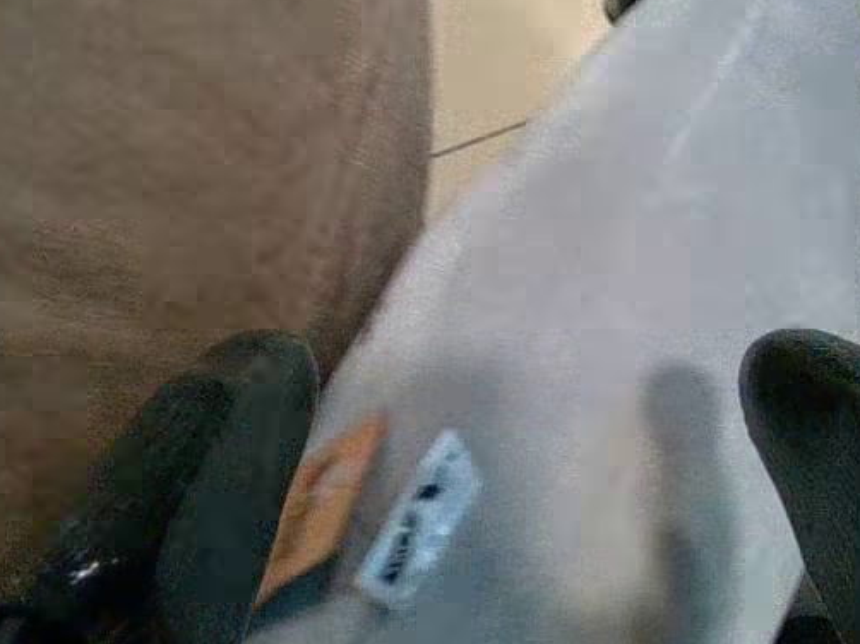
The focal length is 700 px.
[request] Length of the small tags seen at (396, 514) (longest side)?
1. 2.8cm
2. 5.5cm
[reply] 1
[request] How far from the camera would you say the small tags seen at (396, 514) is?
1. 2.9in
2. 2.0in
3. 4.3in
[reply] 3
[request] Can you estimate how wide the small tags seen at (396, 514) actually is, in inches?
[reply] 0.4in
